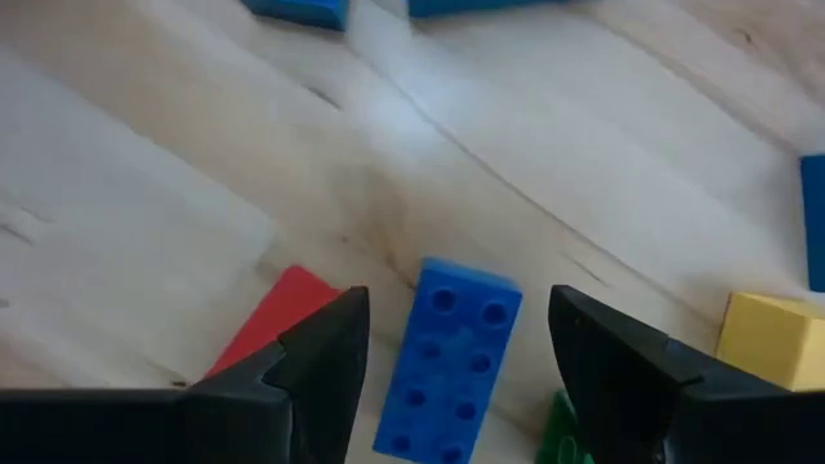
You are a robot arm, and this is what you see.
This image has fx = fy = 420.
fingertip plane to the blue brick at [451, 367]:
14 mm
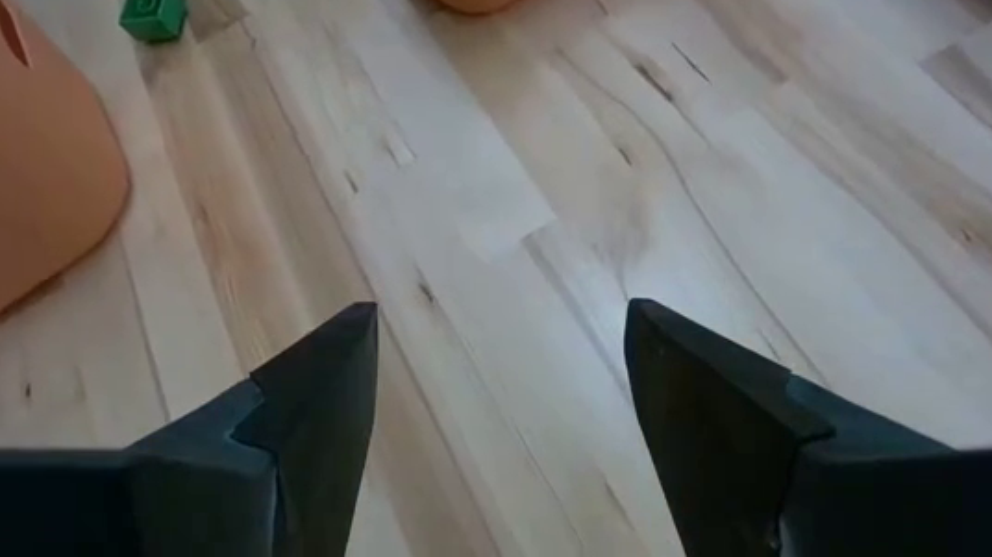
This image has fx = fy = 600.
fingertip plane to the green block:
321 mm
